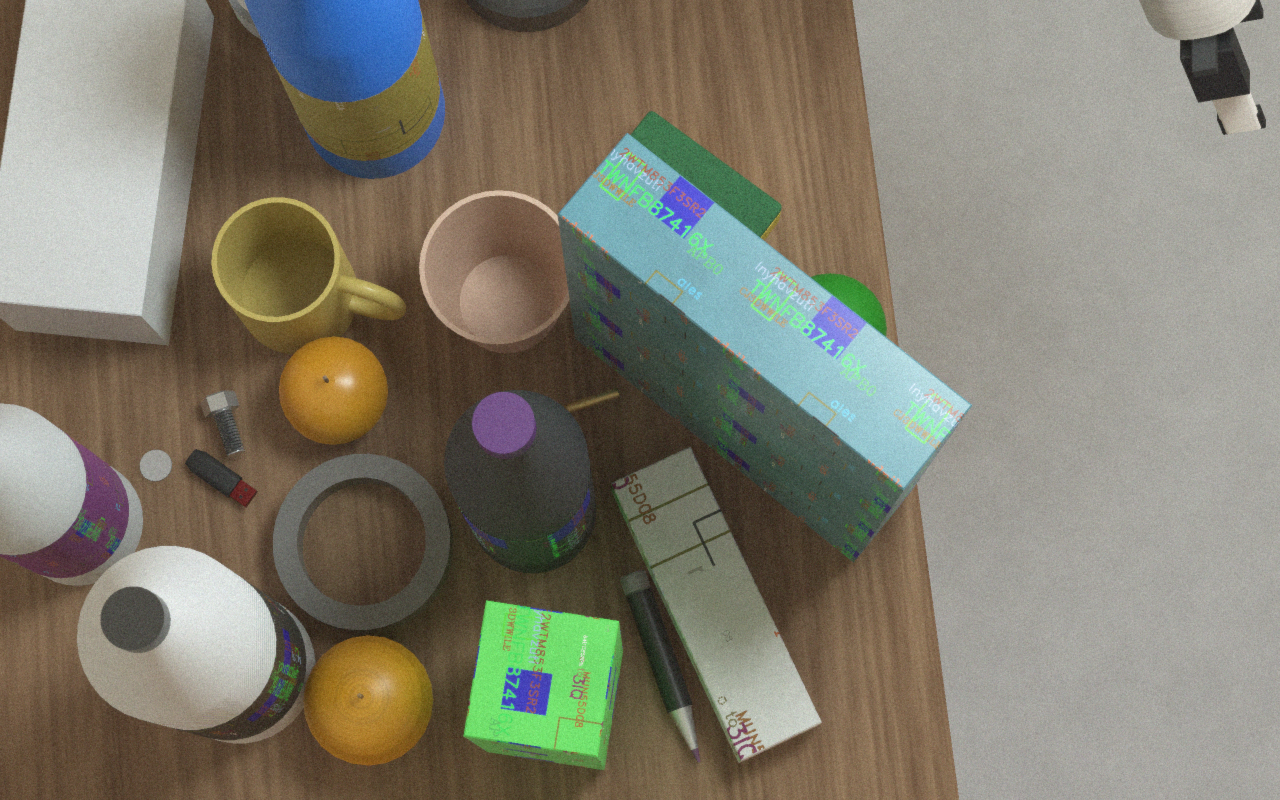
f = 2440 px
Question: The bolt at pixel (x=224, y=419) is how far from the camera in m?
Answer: 1.46

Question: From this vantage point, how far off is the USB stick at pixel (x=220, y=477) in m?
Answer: 1.46

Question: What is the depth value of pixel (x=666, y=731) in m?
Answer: 1.44

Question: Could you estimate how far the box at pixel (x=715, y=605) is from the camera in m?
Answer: 1.42

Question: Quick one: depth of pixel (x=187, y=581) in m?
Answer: 1.19

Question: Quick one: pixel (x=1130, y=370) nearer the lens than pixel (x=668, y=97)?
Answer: No.

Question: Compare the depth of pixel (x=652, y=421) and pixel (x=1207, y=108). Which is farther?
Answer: pixel (x=1207, y=108)

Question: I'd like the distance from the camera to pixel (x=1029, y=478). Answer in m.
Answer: 2.18

